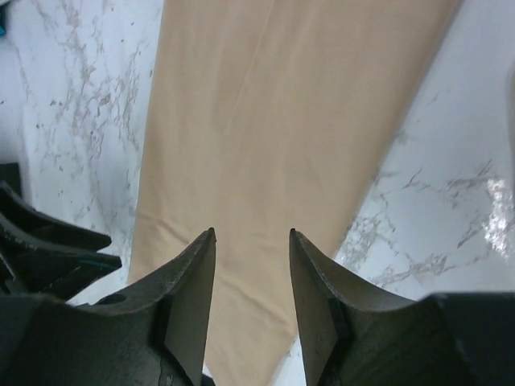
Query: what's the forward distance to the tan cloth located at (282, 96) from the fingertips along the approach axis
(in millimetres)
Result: The tan cloth located at (282, 96): 133 mm.
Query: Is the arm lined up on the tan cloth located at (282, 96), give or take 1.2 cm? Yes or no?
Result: no
